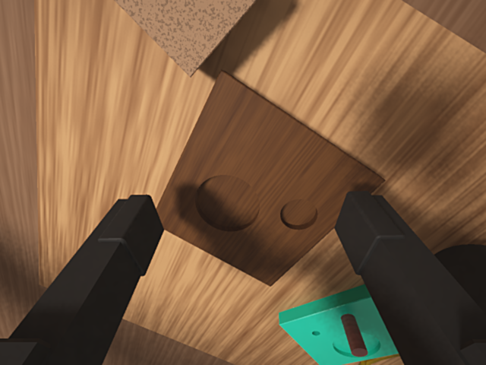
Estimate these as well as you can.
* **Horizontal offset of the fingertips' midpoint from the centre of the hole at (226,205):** 1.9 cm
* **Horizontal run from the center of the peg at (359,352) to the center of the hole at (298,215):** 10.5 cm
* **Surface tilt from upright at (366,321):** 90°
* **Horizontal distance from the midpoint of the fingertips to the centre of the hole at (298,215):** 3.2 cm
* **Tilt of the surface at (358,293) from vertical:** 0°
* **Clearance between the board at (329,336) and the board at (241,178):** 4.3 cm
